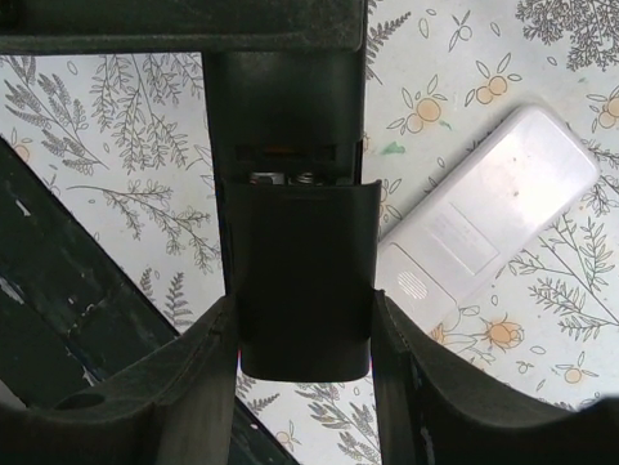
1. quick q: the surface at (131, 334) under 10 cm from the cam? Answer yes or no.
No
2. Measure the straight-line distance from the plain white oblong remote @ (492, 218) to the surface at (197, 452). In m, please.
0.21 m
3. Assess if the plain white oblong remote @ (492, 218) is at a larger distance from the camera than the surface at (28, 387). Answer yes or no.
No
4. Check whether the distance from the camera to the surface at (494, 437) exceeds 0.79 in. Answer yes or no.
Yes
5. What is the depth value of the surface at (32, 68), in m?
0.29 m
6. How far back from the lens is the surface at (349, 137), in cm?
13 cm
